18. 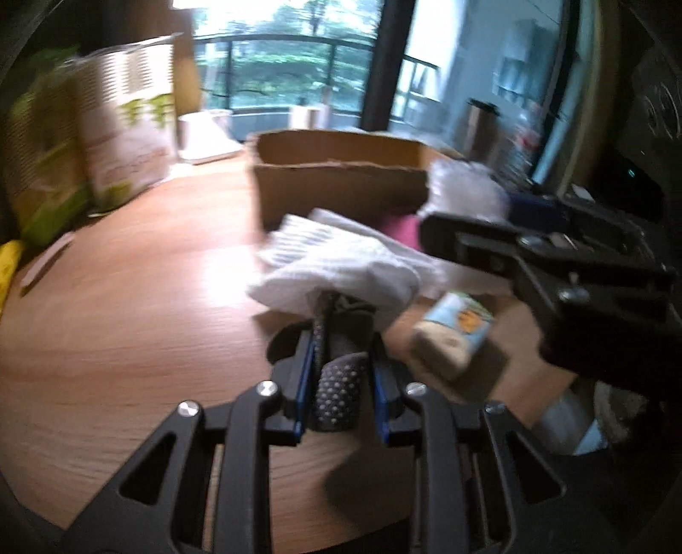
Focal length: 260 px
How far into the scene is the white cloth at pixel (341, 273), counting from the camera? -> 109 millimetres from the camera.
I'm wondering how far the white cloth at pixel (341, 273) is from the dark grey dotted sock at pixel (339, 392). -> ~48 millimetres
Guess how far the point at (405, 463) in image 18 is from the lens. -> It's roughly 122 millimetres from the lens.
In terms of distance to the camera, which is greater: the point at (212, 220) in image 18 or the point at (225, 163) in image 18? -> The point at (225, 163) in image 18 lies farther out.
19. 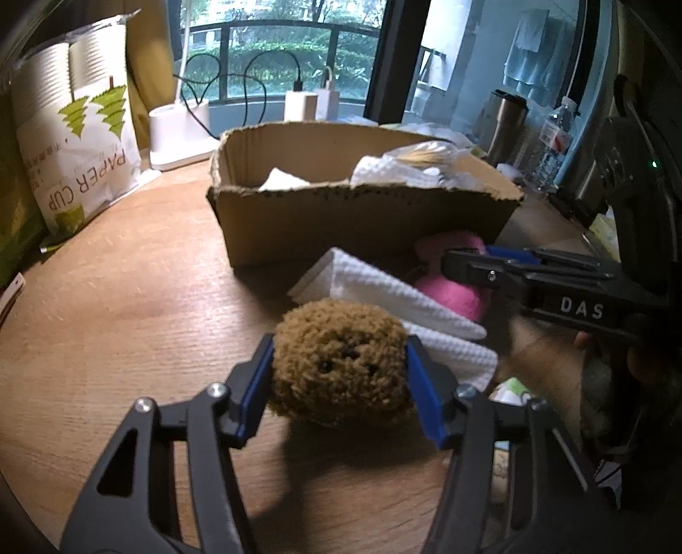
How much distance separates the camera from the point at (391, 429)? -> Around 119 millimetres.
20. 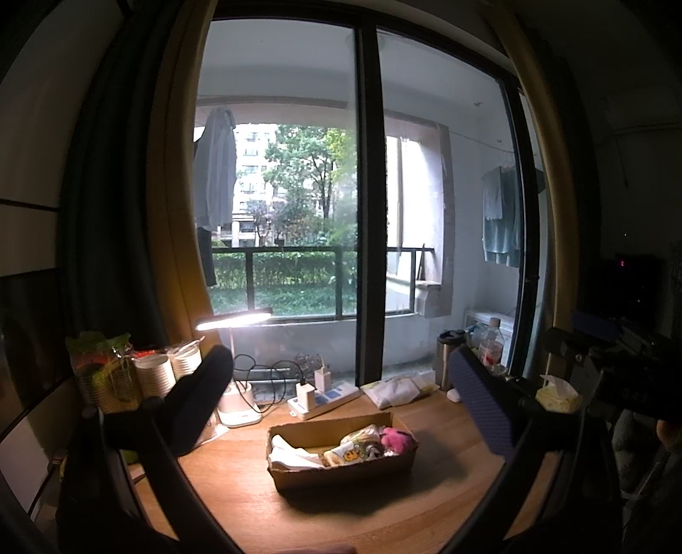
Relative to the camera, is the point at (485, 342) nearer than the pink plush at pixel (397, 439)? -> No.
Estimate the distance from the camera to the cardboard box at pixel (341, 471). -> 339 millimetres.
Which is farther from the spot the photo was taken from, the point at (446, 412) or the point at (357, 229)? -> the point at (357, 229)
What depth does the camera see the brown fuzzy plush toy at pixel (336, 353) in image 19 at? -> Its depth is about 100 millimetres.
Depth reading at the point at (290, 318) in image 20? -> The depth is 793 millimetres.
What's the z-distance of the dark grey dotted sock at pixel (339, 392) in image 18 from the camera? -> It's 89 millimetres away.
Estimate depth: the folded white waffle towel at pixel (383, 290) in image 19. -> Depth: 135 millimetres.
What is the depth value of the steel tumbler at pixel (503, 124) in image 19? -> Estimated at 376 millimetres.
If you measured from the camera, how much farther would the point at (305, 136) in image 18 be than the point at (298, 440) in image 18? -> Roughly 245 millimetres farther from the camera.
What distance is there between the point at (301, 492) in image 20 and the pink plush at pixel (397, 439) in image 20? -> They're about 192 millimetres apart.
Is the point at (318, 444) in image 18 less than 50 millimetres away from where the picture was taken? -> No.
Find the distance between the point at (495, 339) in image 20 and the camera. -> About 568 millimetres.
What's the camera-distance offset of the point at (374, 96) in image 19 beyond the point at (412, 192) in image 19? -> 331 millimetres.
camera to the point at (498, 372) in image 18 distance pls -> About 173 millimetres.
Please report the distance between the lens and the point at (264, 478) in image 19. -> Around 93 millimetres.
